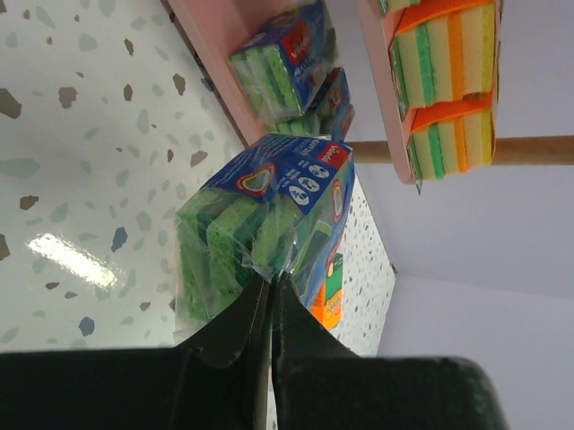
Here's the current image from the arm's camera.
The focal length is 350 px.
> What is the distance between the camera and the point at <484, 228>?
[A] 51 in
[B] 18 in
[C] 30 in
C
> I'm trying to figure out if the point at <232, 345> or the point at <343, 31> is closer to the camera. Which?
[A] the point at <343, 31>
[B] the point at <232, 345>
B
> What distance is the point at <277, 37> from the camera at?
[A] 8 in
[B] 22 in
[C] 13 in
C
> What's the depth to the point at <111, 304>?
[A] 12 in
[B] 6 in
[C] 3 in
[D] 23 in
A
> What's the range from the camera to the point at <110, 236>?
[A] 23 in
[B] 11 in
B
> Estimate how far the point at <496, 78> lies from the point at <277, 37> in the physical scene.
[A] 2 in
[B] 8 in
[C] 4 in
B
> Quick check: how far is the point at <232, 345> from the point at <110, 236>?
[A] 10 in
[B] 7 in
A
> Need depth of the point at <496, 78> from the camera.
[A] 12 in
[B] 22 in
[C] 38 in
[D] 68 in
A
